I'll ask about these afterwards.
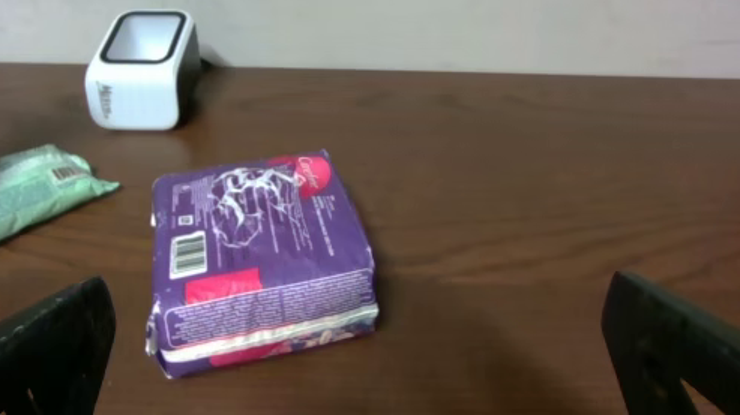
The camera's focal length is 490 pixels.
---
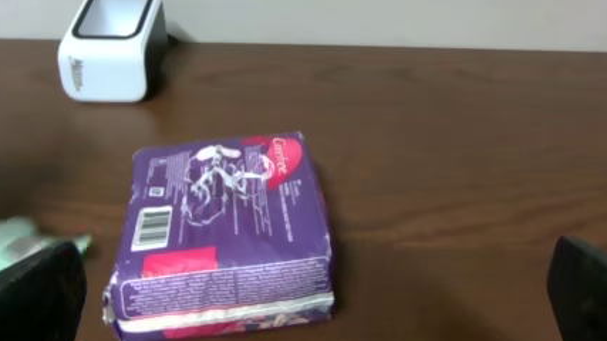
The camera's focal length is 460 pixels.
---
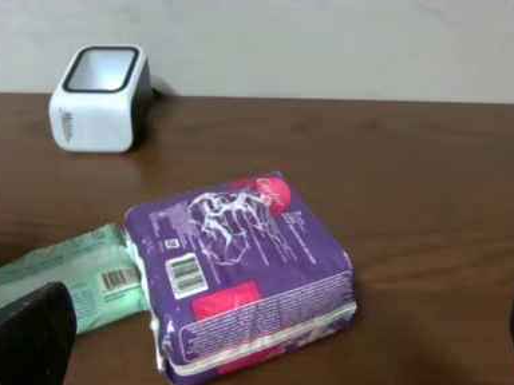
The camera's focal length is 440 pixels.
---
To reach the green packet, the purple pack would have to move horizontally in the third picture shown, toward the left.
